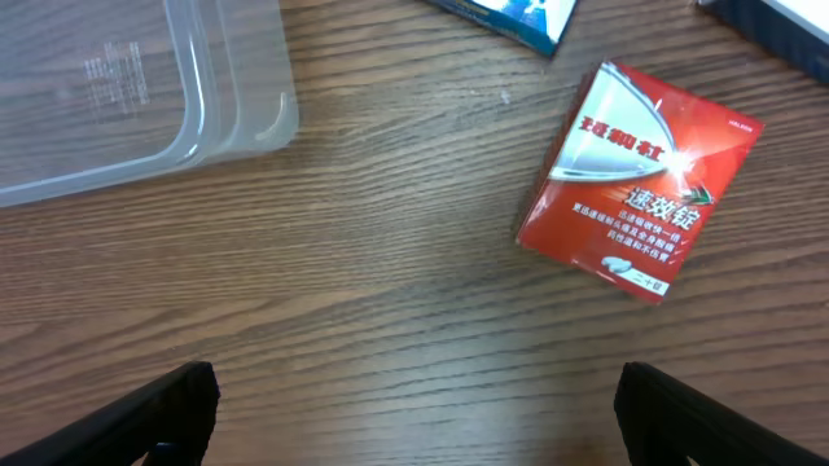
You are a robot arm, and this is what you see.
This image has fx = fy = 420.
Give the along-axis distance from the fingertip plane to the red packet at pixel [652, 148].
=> 10.5 cm.
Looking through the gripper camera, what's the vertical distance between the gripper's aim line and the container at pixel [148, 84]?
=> 4.8 cm up.
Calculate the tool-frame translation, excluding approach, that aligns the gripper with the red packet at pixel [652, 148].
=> 10.2 cm right and 3.0 cm up.
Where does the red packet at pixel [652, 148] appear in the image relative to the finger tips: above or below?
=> Above.
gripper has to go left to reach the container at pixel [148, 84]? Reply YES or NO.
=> YES.
